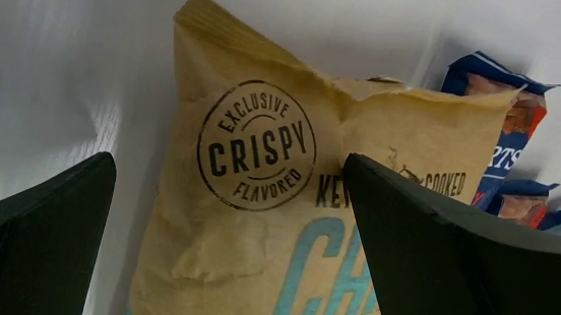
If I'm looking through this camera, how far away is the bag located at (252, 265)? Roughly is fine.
146 millimeters.

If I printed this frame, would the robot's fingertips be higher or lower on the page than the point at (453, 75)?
Lower.

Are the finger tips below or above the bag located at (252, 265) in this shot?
Above.

